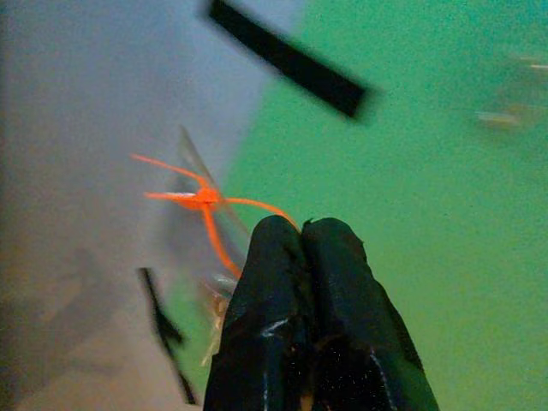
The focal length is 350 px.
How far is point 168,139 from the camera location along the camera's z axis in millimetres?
270

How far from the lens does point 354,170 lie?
7.62 inches

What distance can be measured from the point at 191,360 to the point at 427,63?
0.297 meters

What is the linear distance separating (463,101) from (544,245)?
74 millimetres

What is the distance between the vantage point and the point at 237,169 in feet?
0.784

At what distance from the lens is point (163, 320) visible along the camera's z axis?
1.065ft

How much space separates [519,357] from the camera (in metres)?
0.169

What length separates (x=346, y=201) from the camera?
0.657ft

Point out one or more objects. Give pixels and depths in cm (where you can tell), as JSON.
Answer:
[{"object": "orange tie", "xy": [205, 201]}, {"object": "black hook", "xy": [287, 59], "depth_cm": 20.2}]

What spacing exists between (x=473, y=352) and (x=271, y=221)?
0.156m

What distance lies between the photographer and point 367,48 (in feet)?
0.580

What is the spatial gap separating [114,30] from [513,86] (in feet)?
0.926

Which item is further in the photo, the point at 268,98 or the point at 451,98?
the point at 268,98

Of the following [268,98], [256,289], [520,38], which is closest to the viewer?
[256,289]

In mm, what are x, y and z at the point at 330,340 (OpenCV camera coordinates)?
(10, 25, 61)

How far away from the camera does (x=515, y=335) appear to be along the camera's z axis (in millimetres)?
167

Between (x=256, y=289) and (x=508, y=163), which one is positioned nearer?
(x=256, y=289)

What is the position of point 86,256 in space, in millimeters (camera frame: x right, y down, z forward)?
(-208, 60, 382)
